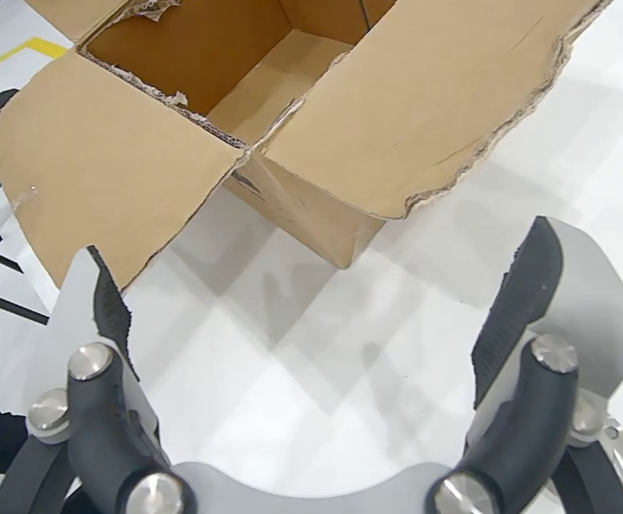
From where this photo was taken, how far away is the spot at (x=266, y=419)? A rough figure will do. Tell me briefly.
Roughly 33 centimetres from the viewpoint.
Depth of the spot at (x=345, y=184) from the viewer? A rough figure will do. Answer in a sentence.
The depth is 18 centimetres.
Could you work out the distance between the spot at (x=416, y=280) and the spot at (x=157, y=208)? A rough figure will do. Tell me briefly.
About 20 centimetres.
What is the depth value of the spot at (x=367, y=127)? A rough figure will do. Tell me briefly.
19 centimetres or so.
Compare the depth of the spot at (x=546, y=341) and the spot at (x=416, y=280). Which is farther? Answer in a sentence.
The spot at (x=416, y=280) lies farther out.
